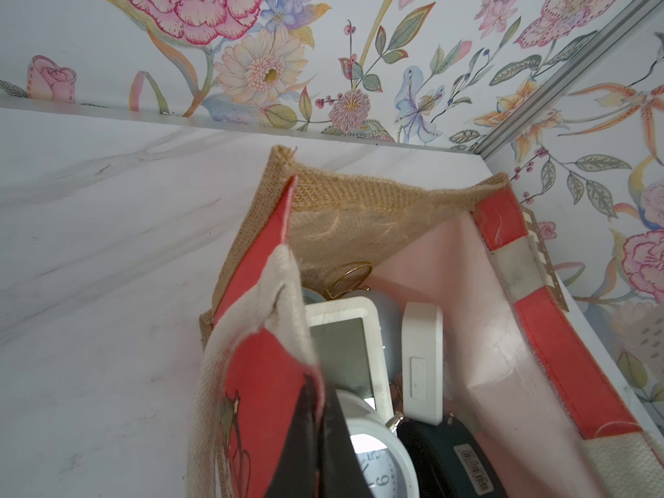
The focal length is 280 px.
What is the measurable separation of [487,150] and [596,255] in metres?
0.342

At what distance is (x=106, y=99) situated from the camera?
0.363 metres

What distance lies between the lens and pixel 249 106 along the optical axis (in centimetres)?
44.7

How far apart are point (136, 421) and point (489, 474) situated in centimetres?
28.5

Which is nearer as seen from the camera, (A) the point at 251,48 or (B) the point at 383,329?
(B) the point at 383,329

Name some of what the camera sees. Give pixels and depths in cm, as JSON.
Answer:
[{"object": "woven white handle", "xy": [269, 293], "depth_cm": 9.8}]

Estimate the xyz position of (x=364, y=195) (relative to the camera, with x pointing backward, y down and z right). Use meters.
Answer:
(-0.150, -0.027, 0.017)

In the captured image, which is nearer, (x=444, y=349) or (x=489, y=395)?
(x=489, y=395)

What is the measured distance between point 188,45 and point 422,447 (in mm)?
480

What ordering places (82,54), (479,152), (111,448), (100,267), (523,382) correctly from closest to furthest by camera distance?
1. (523,382)
2. (111,448)
3. (100,267)
4. (82,54)
5. (479,152)

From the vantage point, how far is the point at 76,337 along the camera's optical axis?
0.242 m

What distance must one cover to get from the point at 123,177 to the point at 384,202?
0.326 m

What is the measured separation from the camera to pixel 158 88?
37.6cm

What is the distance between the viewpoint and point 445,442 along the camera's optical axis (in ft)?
0.710

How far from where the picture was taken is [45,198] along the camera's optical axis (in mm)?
277

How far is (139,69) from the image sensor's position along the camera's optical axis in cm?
35.0

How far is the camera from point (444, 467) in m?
0.201

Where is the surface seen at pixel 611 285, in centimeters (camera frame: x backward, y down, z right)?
(-62.3, 7.2, 59.4)
